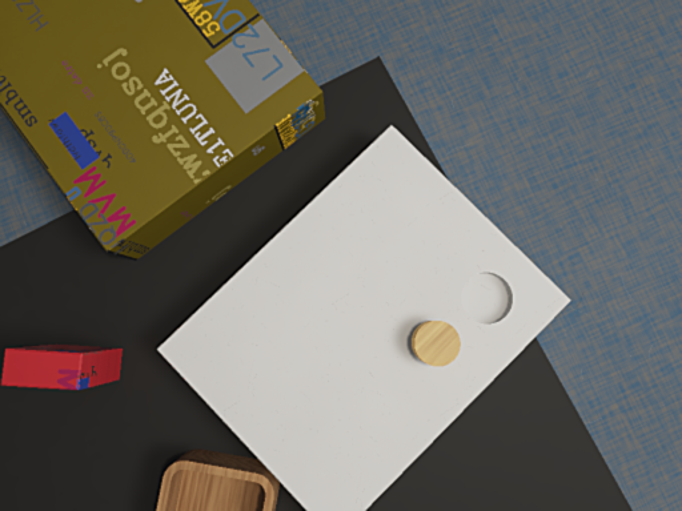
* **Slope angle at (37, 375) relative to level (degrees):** 0
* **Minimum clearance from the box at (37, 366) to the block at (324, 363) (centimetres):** 3
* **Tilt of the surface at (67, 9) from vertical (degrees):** 90
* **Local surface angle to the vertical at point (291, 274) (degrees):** 90
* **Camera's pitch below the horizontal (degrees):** 84
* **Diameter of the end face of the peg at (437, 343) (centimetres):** 2
